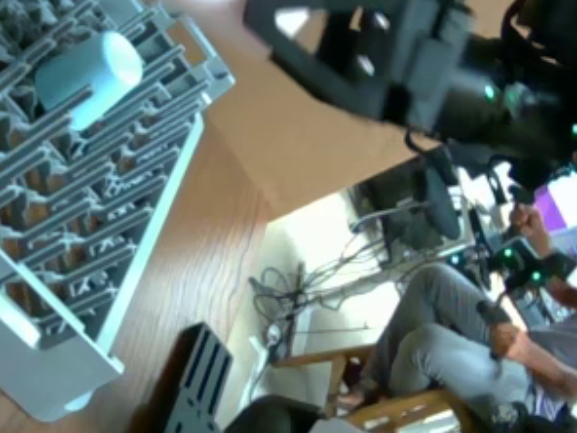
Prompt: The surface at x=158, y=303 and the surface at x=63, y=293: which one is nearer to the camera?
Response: surface at x=63, y=293

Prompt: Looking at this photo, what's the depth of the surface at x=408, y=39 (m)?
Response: 0.301

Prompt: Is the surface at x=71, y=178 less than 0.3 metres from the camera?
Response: nope

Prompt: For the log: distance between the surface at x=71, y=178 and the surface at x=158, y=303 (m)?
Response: 0.166

